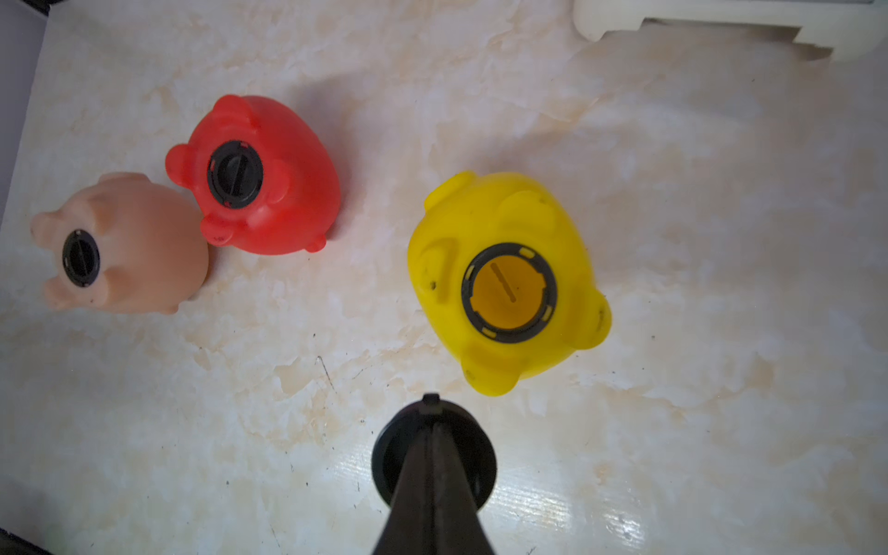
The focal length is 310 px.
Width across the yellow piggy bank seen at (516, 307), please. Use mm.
86 millimetres
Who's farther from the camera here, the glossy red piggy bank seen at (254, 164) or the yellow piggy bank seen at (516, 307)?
the glossy red piggy bank
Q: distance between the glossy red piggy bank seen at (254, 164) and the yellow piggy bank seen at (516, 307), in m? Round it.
0.19 metres
